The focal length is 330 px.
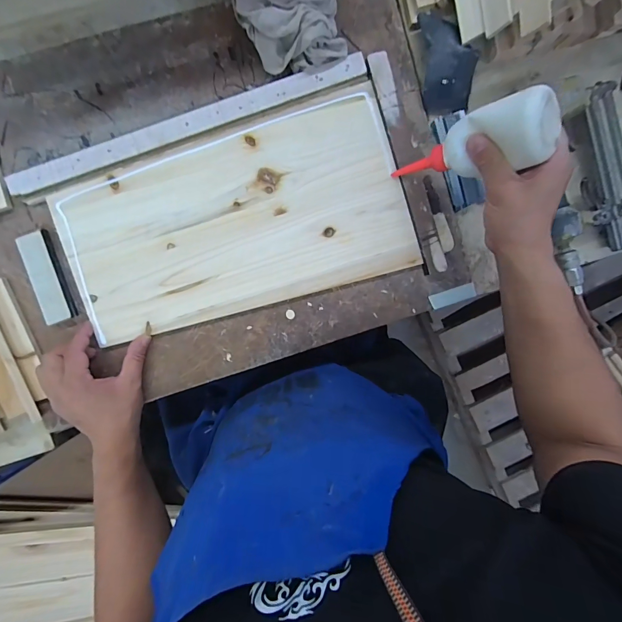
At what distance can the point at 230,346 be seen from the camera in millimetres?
436

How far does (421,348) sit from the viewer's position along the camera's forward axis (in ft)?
4.004

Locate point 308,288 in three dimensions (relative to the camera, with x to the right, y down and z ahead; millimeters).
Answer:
(-4, -28, 434)

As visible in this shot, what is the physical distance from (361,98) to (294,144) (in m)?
0.103

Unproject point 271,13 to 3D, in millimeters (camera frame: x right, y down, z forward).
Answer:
(-45, -330, 378)

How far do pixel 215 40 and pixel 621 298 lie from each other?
1.354 metres

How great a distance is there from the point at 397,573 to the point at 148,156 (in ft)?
1.559

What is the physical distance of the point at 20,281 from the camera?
0.403 metres

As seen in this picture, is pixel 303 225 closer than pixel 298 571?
No

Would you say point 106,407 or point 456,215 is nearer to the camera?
point 106,407

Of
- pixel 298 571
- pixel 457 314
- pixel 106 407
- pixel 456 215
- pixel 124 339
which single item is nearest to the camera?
pixel 298 571

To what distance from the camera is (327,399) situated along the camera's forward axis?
1.361 feet

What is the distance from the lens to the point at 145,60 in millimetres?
415

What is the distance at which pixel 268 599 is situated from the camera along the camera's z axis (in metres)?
0.213

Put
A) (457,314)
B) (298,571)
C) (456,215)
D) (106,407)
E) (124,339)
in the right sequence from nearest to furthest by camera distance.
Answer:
(298,571) → (106,407) → (124,339) → (456,215) → (457,314)

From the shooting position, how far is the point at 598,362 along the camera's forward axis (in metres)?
0.342

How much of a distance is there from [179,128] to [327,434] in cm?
39.9

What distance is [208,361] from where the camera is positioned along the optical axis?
433mm

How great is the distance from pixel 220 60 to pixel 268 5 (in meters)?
0.082

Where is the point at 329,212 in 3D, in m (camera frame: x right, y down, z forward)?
(0.023, -0.126, 0.434)

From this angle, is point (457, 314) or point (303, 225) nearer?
point (303, 225)

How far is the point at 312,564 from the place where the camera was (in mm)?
207

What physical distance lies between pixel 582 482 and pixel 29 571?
965mm
